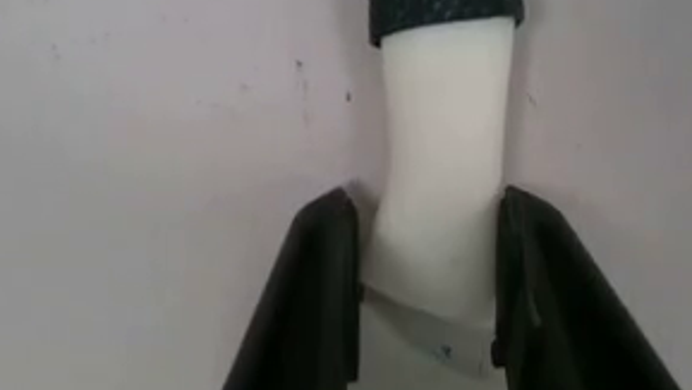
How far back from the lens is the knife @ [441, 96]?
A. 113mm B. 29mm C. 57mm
A. 113mm
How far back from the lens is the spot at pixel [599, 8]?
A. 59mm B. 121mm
B. 121mm
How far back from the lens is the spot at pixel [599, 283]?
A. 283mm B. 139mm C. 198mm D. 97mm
D. 97mm
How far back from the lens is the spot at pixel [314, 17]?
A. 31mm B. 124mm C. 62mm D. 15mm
B. 124mm
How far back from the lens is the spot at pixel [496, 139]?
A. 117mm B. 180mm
A. 117mm
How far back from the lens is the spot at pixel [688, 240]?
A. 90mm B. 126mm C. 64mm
B. 126mm
